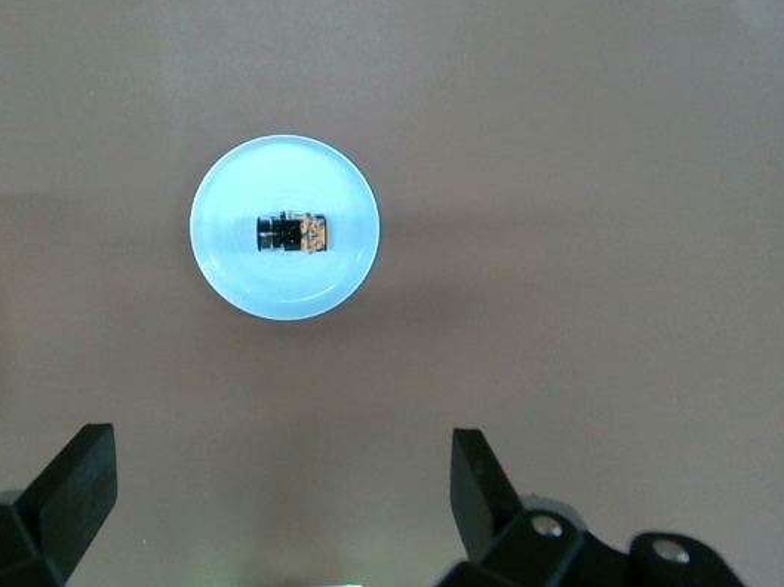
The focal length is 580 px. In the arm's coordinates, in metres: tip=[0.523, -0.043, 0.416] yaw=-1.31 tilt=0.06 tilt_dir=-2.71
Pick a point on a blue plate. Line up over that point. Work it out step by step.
Blue plate: at (286, 295)
Where the gripper would land: (307, 224)
Error right in the image ≈ -0.023 m
Error up in the image ≈ -0.079 m
Image right, in the arm's axes = (cos(yaw), sin(yaw)) = (cos(-1.31), sin(-1.31)) = (0.258, -0.966)
Image up, in the arm's axes = (-sin(yaw), cos(yaw)) = (0.966, 0.258)
Move = error right × image right + error up × image up = -0.023 × (0.258, -0.966) + (-0.079) × (0.966, 0.258) = (-0.082, 0.002) m
New position = tip + move = (0.523, -0.043) + (-0.082, 0.002) = (0.441, -0.041) m
Distance to move = √((-0.082)² + 0.002²) = 0.082 m
Already lined up (within 0.02 m)? 0.082 ≥ 0.02, so no
